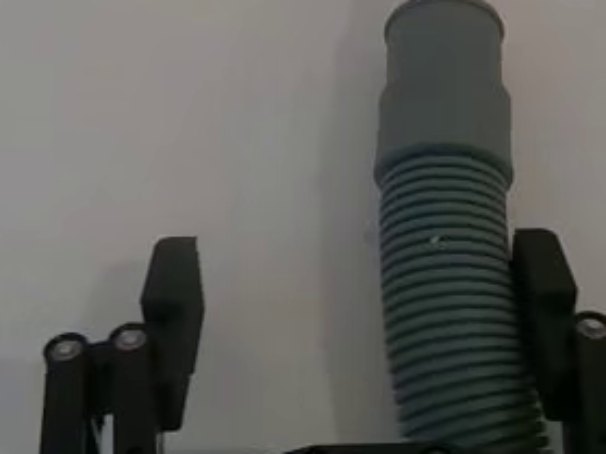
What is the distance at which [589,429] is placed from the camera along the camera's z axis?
0.438 ft

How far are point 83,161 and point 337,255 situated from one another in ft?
0.213

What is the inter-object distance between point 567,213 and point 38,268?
0.117 meters

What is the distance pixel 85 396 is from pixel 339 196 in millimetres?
77

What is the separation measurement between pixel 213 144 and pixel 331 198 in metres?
0.031

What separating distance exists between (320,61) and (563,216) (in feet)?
0.232

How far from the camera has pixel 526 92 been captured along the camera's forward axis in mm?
195

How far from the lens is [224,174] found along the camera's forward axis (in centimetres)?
20.1

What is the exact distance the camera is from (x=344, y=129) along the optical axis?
203 mm

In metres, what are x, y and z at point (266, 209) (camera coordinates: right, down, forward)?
(-0.008, -0.004, 0.196)

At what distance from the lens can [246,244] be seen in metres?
0.194

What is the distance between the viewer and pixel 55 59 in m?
0.219

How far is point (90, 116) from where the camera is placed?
209 millimetres

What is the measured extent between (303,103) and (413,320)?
7.1 cm

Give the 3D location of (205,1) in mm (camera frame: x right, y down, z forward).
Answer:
(-25, -59, 221)

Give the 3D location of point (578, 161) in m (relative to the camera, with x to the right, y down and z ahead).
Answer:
(0.061, -0.014, 0.186)

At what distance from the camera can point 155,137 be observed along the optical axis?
0.675 feet

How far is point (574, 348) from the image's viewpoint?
0.145 metres
